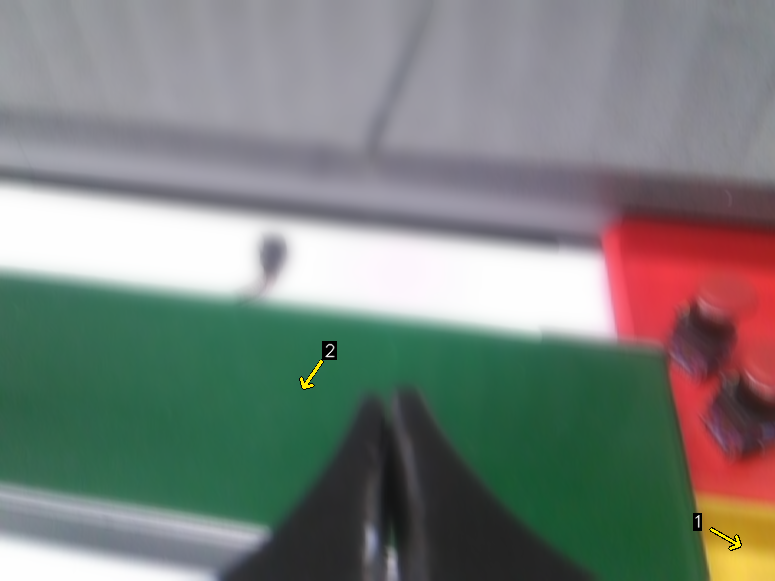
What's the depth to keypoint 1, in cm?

around 35.0 centimetres

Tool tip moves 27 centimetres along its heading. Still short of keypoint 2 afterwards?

no

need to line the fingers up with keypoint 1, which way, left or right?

right

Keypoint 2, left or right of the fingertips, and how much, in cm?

left: 5.2 centimetres

